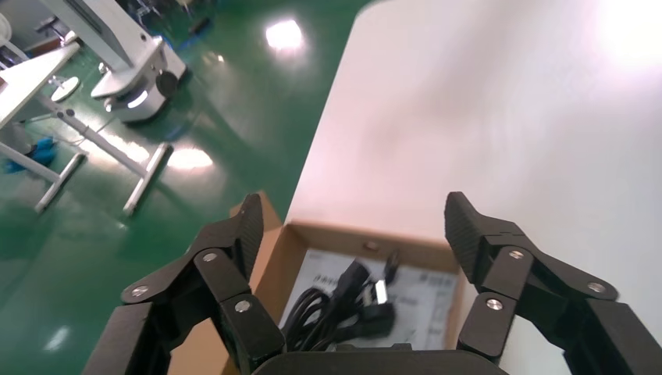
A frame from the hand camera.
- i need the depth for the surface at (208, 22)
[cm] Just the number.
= 292.0
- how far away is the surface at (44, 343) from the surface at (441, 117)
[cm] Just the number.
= 202.2
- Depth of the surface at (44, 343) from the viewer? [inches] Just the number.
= 61.6
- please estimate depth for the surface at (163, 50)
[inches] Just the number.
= 92.6
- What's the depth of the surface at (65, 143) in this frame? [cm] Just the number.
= 261.4
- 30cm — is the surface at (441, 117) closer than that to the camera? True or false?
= False.
